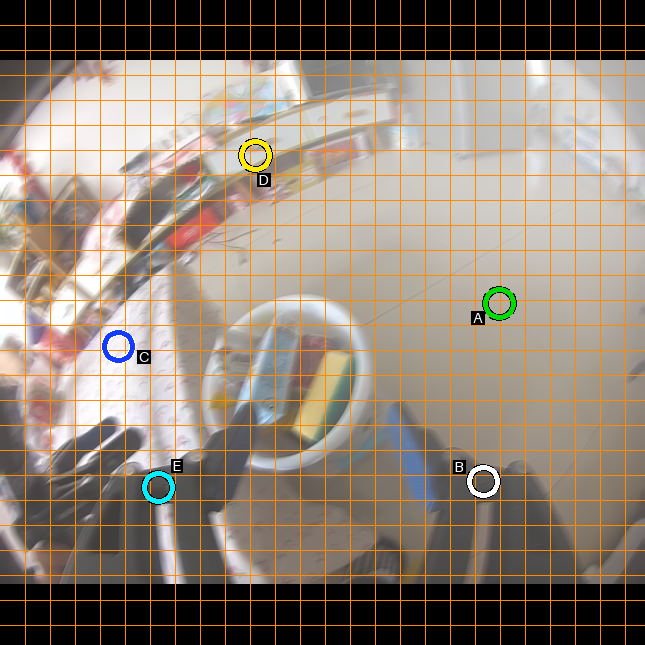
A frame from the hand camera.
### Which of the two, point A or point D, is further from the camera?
point D

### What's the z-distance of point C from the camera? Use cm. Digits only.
34.2

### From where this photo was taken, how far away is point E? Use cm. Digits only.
5.7

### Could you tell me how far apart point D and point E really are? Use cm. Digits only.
120.2

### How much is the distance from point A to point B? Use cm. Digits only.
62.3

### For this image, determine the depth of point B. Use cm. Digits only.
6.1

